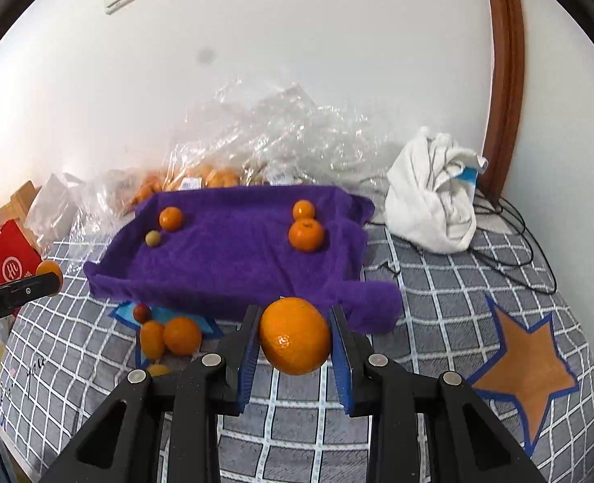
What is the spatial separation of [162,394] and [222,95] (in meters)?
0.497

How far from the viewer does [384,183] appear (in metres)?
0.407

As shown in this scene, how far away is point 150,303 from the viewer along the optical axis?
0.256 metres

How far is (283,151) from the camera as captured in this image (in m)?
0.422

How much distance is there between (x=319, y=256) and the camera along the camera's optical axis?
30.1 cm

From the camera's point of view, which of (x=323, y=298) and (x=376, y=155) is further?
(x=376, y=155)

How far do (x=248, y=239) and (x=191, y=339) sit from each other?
0.162 metres

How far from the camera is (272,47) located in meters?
0.359

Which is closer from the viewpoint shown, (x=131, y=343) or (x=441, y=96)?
(x=131, y=343)

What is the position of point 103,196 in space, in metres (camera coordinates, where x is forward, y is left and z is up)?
(0.392, 0.393, 0.094)

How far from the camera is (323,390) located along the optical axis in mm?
185

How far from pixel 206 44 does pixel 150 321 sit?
48.1 cm

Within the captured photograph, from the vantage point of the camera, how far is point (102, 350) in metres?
0.211

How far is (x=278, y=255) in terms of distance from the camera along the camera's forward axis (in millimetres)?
308

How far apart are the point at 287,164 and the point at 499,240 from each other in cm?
36.9

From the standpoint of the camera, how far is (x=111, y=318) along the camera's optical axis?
0.248m

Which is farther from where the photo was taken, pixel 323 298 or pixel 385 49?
pixel 385 49

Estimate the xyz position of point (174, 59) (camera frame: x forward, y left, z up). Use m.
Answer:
(0.362, 0.246, 0.372)

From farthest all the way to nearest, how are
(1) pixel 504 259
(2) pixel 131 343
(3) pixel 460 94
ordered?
(3) pixel 460 94 > (1) pixel 504 259 > (2) pixel 131 343

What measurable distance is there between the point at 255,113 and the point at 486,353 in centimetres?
50.4

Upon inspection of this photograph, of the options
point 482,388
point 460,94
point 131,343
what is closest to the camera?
point 482,388

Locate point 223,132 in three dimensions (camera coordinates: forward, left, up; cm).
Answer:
(43.5, 14.1, 20.9)

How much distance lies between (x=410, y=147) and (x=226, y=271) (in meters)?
0.310
